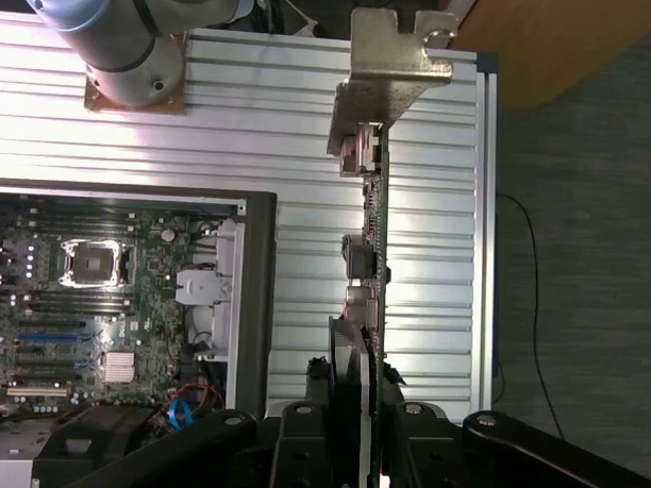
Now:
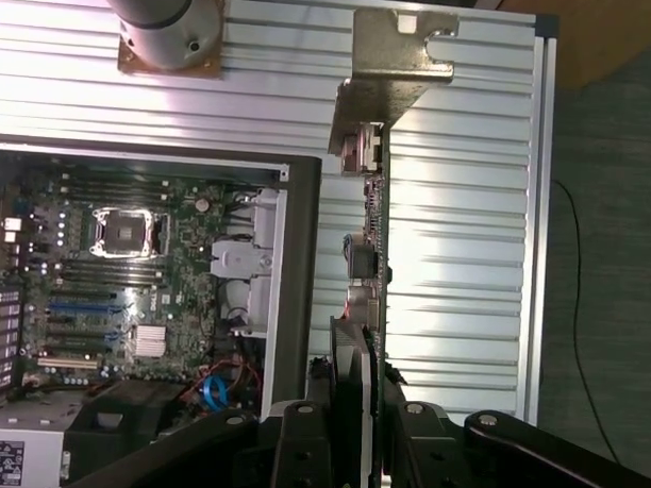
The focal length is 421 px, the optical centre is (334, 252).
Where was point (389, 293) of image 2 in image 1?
hidden
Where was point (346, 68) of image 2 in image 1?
[304, 101]
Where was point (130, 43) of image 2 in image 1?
[95, 82]
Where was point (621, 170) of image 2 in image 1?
[576, 185]
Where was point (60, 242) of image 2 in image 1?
[28, 274]
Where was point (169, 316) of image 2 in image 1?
[138, 342]
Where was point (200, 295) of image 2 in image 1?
[168, 320]
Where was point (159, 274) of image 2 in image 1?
[127, 302]
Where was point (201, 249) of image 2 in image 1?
[168, 277]
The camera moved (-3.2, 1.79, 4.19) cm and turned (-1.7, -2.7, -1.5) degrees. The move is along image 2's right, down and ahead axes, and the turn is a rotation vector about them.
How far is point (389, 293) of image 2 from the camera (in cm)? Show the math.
Match in image 1: hidden, so can't triangulate
Depth ≈ 67.1 cm
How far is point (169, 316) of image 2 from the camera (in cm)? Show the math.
Match in image 1: (138, 342)
Lens distortion: small
Without the rotation = (138, 342) rotated by (1.7, 2.7, 1.5) degrees = (161, 323)
Disparity in x = 161 − 169 = -8 px, too small to triangulate
Depth ≈ 62.9 cm
